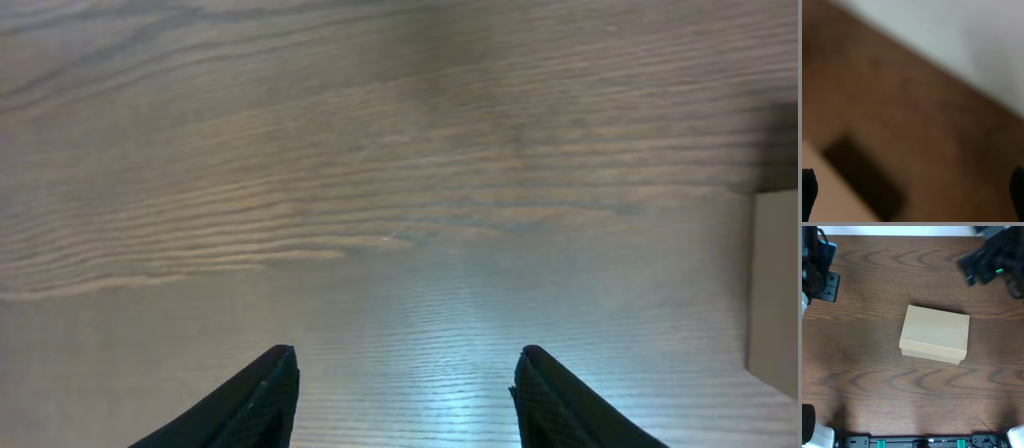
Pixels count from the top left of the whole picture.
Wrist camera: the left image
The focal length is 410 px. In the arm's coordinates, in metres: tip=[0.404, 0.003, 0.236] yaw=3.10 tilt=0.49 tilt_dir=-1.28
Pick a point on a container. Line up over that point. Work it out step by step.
Container: pixel (776, 293)
Where the gripper would land: (451, 266)
Offset right in the picture ≈ 0.222 m
Offset up in the picture ≈ -0.008 m
Picture right, in the arm's axes = (cos(yaw), sin(yaw)) = (cos(3.10), sin(3.10)) = (-0.999, 0.042)
Picture up, in the arm's axes = (-sin(yaw), cos(yaw)) = (-0.042, -0.999)
Move = offset right × picture right + offset up × picture up = 0.222 × (-0.999, 0.042) + (-0.008) × (-0.042, -0.999) = (-0.221, 0.017) m
New position = tip + move = (0.404, 0.003) + (-0.221, 0.017) = (0.183, 0.020) m
Distance to move = √((-0.221)² + 0.017²) = 0.222 m
Already lined up (within 0.02 m)? 0.222 ≥ 0.02, so no
